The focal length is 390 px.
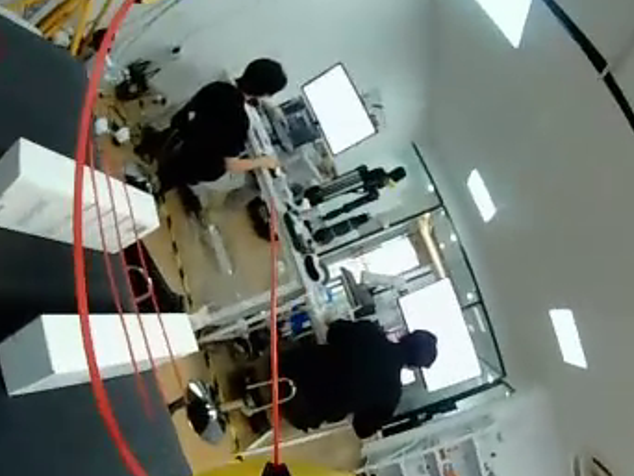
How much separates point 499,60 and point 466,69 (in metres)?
0.794

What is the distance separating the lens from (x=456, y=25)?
303.0cm

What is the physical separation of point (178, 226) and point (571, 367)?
3829 millimetres

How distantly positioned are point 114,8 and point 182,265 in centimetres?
188.3

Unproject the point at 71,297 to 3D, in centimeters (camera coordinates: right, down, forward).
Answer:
(-35.4, 7.7, 48.1)

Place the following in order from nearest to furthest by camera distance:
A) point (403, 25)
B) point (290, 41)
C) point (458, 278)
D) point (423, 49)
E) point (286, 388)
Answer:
point (286, 388), point (290, 41), point (403, 25), point (423, 49), point (458, 278)

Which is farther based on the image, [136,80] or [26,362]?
[136,80]

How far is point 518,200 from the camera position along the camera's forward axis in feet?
11.839

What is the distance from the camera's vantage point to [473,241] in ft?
18.395

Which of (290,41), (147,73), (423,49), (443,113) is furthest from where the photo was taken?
(443,113)

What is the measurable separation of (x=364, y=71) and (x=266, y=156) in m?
2.393

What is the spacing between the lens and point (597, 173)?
1995 mm

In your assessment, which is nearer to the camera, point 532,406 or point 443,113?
point 532,406

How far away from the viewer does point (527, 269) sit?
154.86 inches

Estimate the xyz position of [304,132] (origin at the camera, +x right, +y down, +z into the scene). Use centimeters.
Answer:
(-7.5, -76.1, 274.0)

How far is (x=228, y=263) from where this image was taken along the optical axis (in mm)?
3052

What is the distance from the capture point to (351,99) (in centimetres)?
258.3

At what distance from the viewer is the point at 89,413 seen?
1.369ft

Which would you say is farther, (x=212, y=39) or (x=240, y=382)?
(x=212, y=39)

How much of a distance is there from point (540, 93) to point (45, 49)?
9.225 ft

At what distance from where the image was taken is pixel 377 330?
175.8 cm

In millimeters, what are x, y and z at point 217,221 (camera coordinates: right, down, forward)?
(-843, -153, 3278)

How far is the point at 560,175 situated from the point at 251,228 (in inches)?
117.63
